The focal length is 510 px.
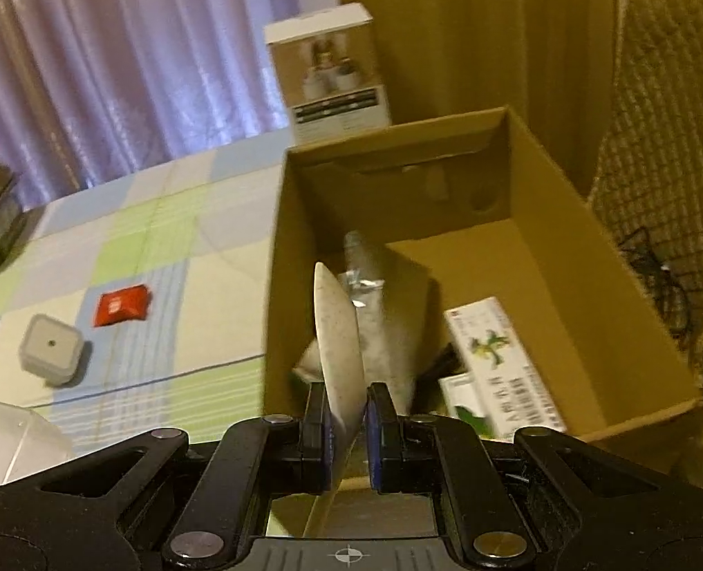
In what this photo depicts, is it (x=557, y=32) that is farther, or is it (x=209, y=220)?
(x=557, y=32)

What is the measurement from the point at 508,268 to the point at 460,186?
9.3cm

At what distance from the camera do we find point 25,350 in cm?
44.7

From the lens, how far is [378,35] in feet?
2.418

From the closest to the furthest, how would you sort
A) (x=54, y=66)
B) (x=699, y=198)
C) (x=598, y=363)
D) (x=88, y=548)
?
(x=88, y=548) → (x=598, y=363) → (x=699, y=198) → (x=54, y=66)

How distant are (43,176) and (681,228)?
177.1 cm

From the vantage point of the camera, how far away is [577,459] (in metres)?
0.080

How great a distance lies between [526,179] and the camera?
0.446m

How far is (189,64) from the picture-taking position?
1475 millimetres

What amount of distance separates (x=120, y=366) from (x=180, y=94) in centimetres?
130.3

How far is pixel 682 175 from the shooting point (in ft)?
2.152

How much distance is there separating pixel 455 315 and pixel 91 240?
1.788ft

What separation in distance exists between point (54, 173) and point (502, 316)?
5.397 ft

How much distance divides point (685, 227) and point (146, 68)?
5.024 ft

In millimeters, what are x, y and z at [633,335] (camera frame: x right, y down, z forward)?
(166, 30, 274)

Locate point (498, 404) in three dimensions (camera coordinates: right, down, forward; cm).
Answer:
(9.2, 7.4, 31.1)

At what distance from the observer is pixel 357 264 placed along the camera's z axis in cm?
40.0

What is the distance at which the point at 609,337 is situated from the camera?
316mm

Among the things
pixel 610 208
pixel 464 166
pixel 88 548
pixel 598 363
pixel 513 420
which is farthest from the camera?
pixel 610 208

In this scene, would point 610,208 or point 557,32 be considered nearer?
point 557,32

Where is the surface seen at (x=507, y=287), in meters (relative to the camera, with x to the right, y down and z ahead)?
(0.143, 0.003, 0.464)

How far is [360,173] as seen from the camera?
1.584 feet
